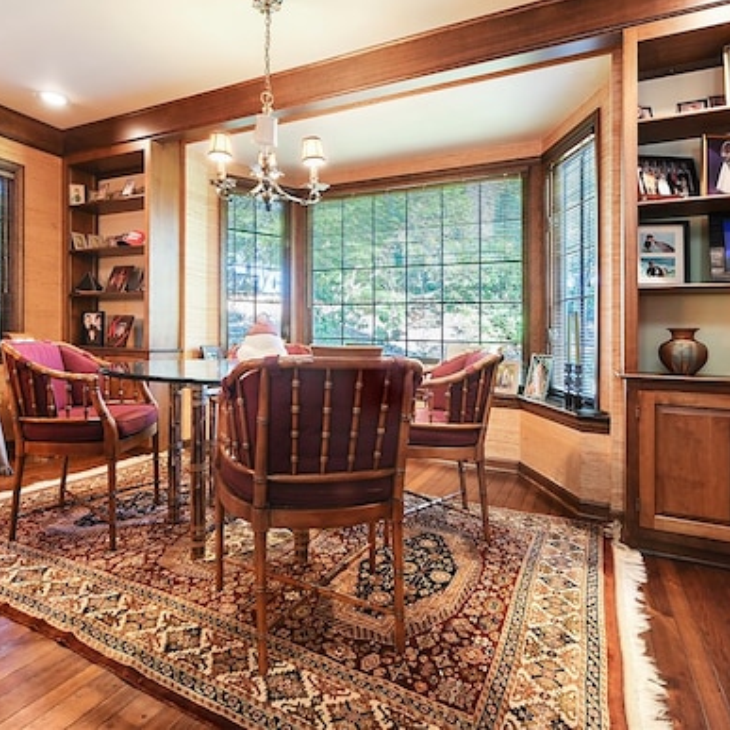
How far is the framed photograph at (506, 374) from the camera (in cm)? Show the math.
Edges: (511, 357), (506, 395)
True span ~ 30.4 cm
Apparent span = sqrt((511 - 506)**2 + (395 - 357)**2) = 38 px
Focal length ~ 510 px
Distance from the camera = focal length * true span / apparent span = 510 * 30.4 / 38 = 408.0 cm
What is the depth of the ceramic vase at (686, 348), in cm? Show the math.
Edges: (657, 351), (708, 351)
True span ~ 24.5 cm
Apparent span = 708 - 657 = 51 px
Distance from the camera = focal length * true span / apparent span = 510 * 24.5 / 51 = 245.0 cm
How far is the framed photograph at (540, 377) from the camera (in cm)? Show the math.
Edges: (544, 354), (535, 400)
True span ~ 34.6 cm
Apparent span = sqrt((544 - 535)**2 + (400 - 354)**2) = 47 px
Distance from the camera = focal length * true span / apparent span = 510 * 34.6 / 47 = 375.4 cm
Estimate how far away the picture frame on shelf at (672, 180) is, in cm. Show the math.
Edges: (637, 177), (698, 178)
True span ~ 31.0 cm
Apparent span = sqrt((698 - 637)**2 + (178 - 177)**2) = 61 px
Distance from the camera = focal length * true span / apparent span = 510 * 31.0 / 61 = 259.2 cm
